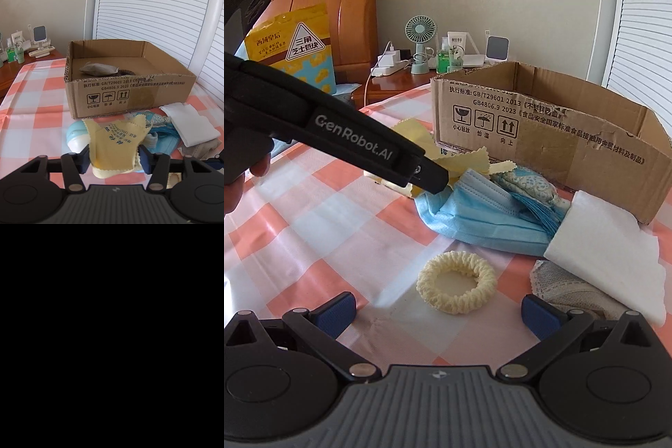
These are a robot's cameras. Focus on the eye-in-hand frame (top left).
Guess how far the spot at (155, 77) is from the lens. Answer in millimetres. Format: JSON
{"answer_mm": 211}
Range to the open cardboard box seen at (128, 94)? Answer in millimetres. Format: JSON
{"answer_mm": 222}
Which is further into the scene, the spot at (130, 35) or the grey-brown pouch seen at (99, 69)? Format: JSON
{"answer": "spot at (130, 35)"}
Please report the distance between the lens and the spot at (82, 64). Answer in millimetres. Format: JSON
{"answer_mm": 361}
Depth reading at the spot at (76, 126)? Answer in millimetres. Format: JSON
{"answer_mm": 171}
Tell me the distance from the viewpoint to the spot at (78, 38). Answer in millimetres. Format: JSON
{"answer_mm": 888}
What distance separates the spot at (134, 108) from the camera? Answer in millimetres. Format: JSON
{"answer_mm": 250}
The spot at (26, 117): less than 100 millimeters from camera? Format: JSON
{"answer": false}
